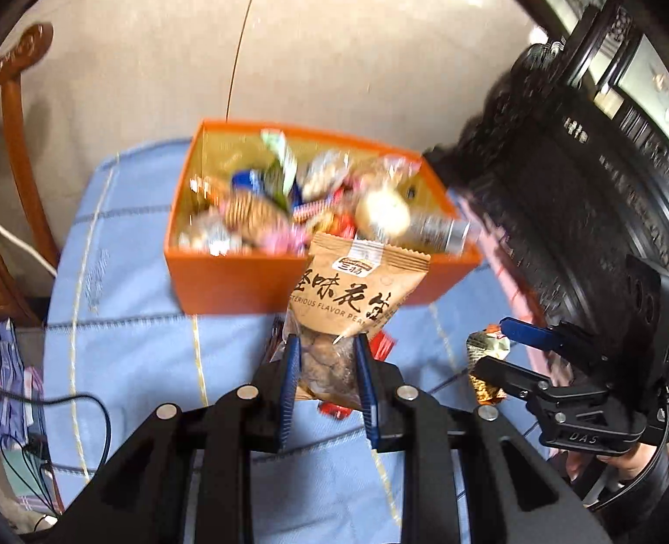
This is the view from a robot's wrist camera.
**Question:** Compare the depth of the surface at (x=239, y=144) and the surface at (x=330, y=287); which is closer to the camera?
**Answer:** surface at (x=330, y=287)

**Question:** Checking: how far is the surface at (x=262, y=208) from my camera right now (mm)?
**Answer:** 257

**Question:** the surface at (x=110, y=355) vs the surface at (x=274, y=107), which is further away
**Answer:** surface at (x=274, y=107)

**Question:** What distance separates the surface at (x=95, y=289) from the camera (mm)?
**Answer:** 220

